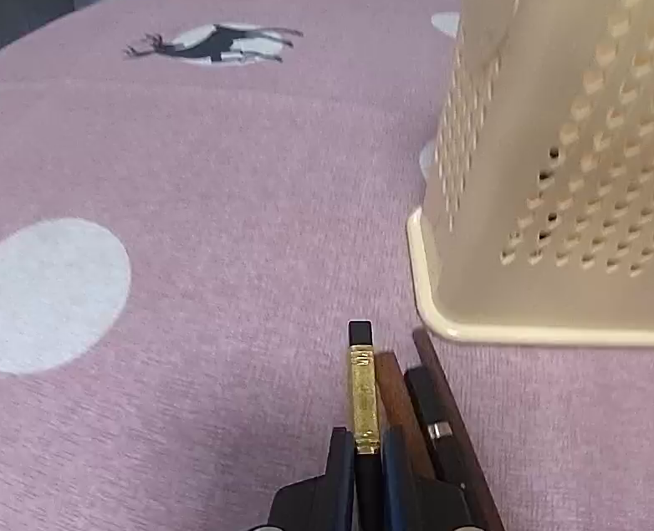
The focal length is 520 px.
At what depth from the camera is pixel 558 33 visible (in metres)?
0.084

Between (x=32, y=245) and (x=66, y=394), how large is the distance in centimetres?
7.0

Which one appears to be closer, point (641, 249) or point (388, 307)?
point (641, 249)

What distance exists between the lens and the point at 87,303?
16.0cm

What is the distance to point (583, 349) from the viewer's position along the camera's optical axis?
16.0 cm

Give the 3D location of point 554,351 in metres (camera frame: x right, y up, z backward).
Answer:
(0.076, -0.028, -0.159)

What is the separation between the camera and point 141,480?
0.399 ft

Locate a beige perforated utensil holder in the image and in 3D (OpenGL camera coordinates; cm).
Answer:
(644,102), at (6.6, 3.7, -9.0)

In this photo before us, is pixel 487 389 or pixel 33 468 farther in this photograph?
pixel 487 389

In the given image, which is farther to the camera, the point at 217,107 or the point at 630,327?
the point at 217,107

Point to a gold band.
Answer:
[365, 395]

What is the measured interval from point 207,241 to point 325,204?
0.157ft

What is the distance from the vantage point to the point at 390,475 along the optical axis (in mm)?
92

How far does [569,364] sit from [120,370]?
0.144 m

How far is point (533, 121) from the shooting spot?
100 mm

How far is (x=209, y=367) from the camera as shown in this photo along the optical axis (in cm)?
14.7

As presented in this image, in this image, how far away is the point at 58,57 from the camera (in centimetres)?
28.7

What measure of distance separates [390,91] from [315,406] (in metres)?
0.189

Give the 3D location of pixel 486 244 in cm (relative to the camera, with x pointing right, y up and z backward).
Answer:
(4.2, 0.6, -13.1)
